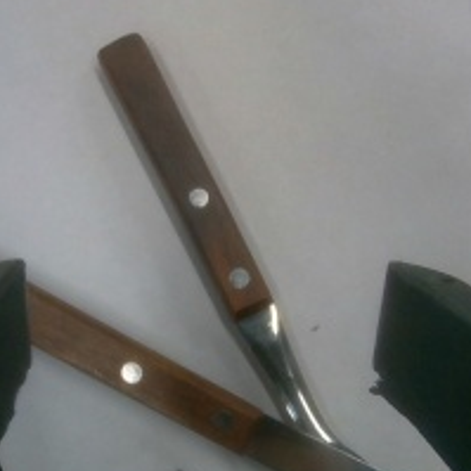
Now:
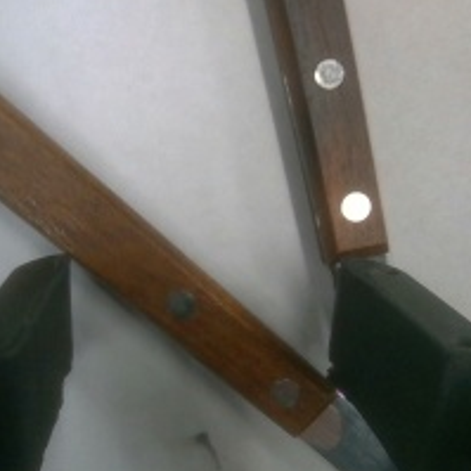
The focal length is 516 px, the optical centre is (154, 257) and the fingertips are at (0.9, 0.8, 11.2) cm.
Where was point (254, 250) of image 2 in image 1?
[186, 326]
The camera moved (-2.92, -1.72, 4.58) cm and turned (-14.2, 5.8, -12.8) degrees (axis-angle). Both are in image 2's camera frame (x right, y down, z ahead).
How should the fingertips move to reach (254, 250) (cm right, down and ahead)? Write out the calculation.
Same point in image 1: (186, 326)
Lens distortion: small
With the camera's turn undone = (186, 326) rotated by (14.2, -5.8, 12.8) degrees = (132, 198)
Parallax in x = 132 - 254 = -122 px
Pixels from centre = 132 - 154 = -22 px
Depth = (focal length · move right - pixels from centre · move ahead) / parallax = (516 · (-2.92) - (-22) · 4.58) / (-122) = (-1506.72 - (-100.76)) / (-122) = -1405.96 / (-122) = 11.5 cm
Right of the camera = (x - centre x) · depth / focal length = (254 - 154) · 11.5 / 516 = 2.2 cm
Down from the camera = (y - centre y) · depth / focal length = (250 - 257) · 11.5 / 516 = -0.2 cm
From the fingertips = (right, down, depth) - fingertips = (2.2, -0.2, 11.5) - (0.9, 0.8, 11.2) = (1.3, -1.0, 0.3) cm
Would the fingertips close on that exact spot? maybe
